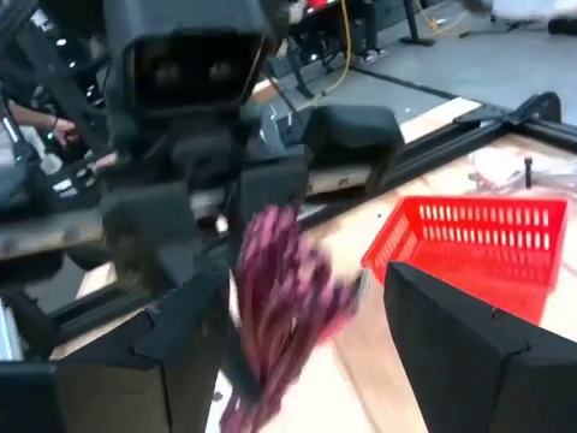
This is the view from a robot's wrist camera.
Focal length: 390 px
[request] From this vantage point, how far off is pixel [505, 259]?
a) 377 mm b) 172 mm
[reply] a
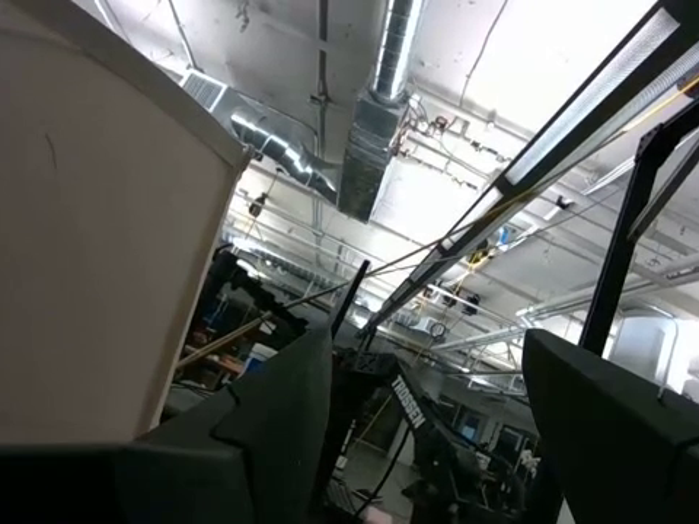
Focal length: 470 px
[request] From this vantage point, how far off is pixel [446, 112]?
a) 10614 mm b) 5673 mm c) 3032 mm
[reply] c
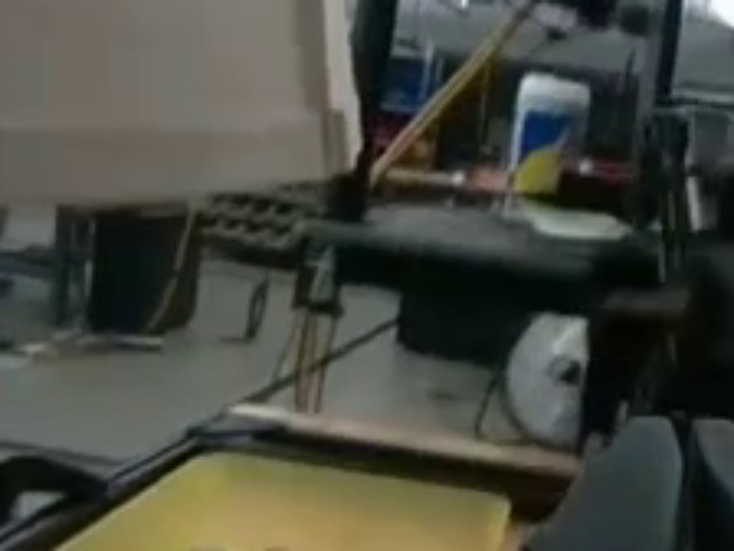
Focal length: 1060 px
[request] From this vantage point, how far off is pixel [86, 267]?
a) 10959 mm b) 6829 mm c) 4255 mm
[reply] c
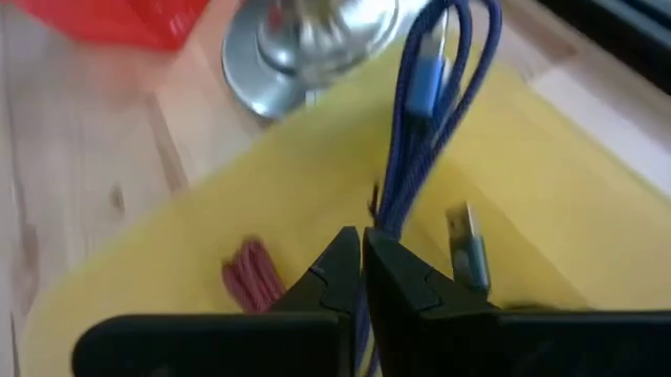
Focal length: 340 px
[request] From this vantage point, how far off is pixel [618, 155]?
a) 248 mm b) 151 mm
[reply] b
